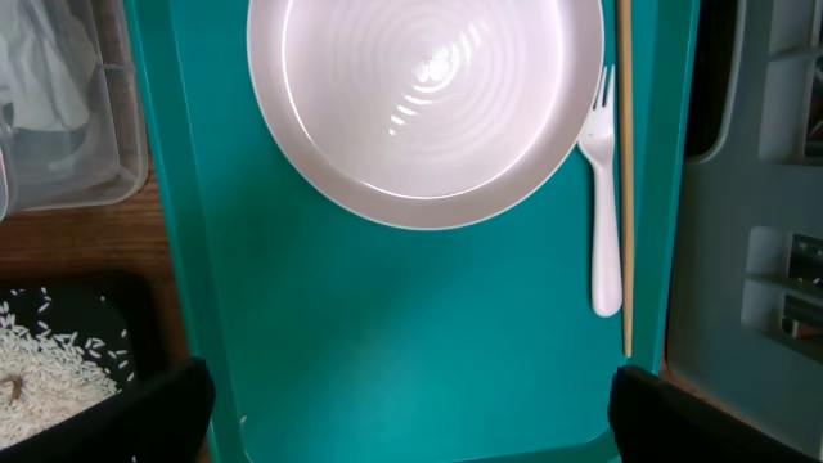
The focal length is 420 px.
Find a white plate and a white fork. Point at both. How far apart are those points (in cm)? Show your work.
White plate: at (427, 95), depth ≈ 23.6 cm
White fork: at (596, 142), depth ≈ 25.1 cm
Gap in the image plane ≈ 10.5 cm
Depth gap = 25.1 − 23.6 = 1.5 cm
Distance = √(gap in the image plane² + depth gap²) = √(10.5² + 1.5²) = 10.6 cm
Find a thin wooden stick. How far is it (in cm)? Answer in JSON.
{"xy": [624, 84], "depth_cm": 24.7}
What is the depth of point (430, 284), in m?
0.269
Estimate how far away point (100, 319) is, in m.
0.247
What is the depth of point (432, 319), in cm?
27.5
